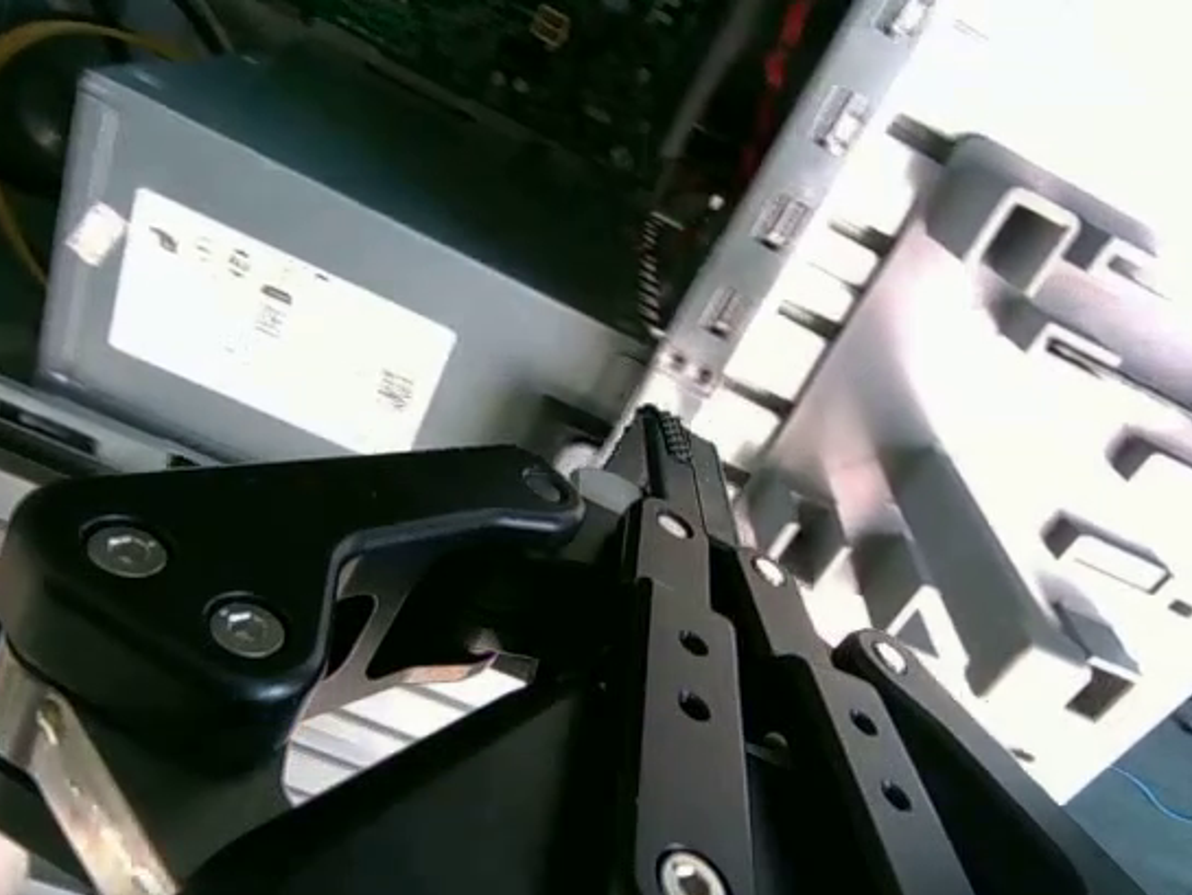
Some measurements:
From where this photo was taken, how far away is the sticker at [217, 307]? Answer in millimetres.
211 millimeters
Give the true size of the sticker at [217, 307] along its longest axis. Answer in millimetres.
79 millimeters
